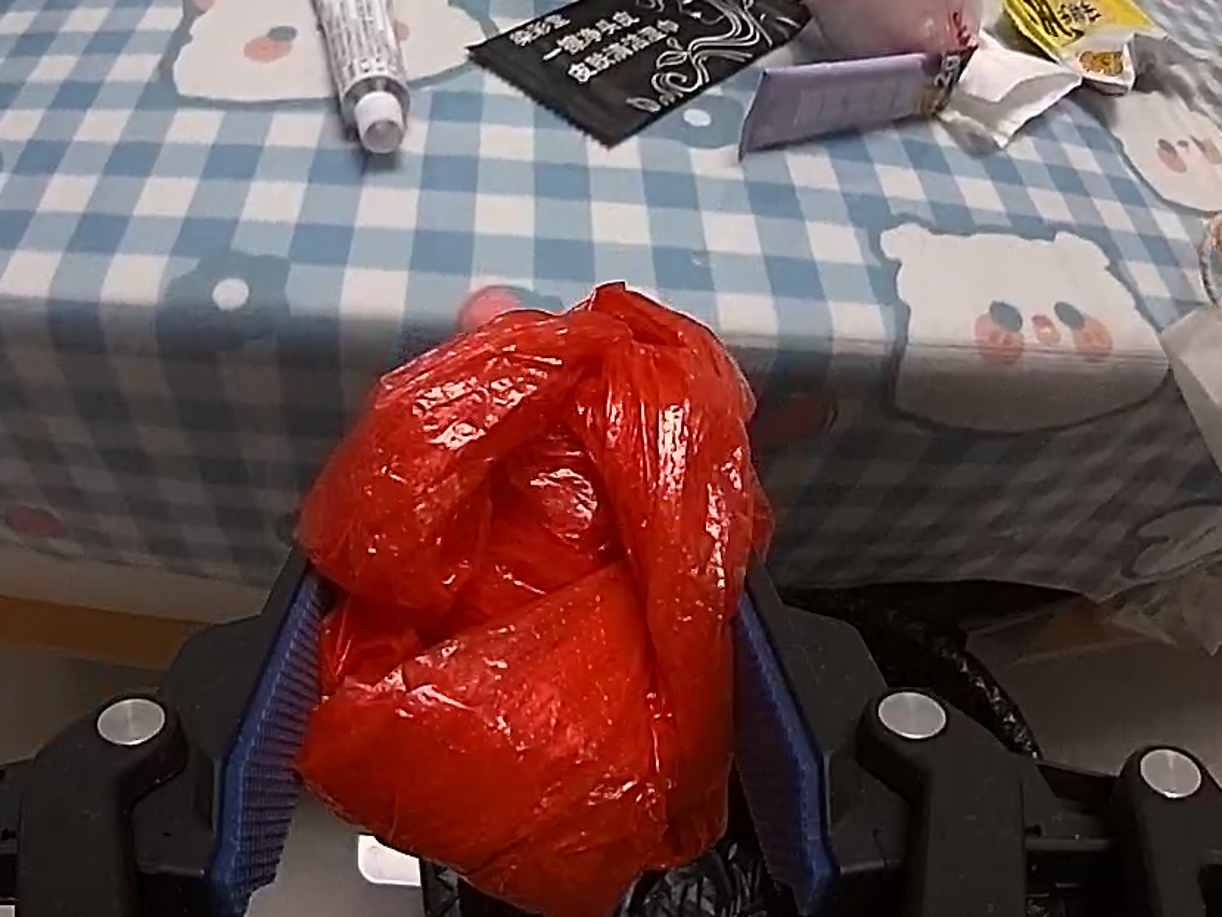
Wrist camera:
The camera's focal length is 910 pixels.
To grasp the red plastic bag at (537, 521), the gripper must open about 0.046 metres.
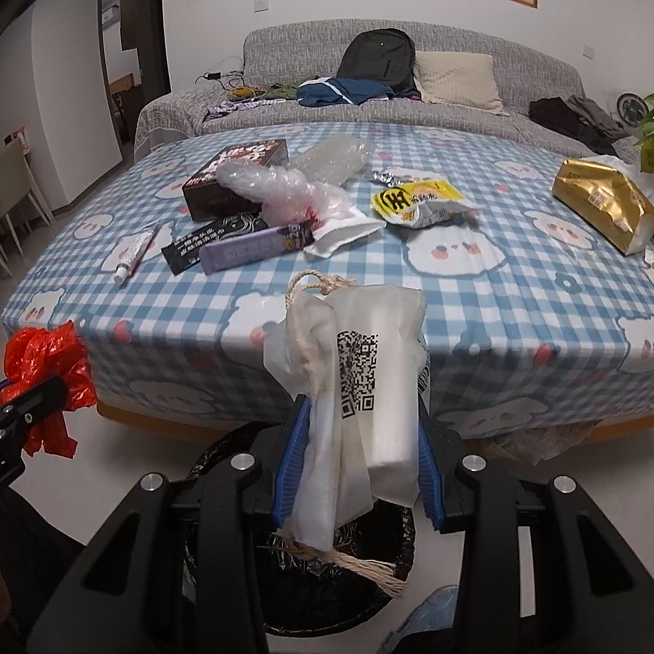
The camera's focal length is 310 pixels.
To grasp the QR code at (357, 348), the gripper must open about 0.012 metres.
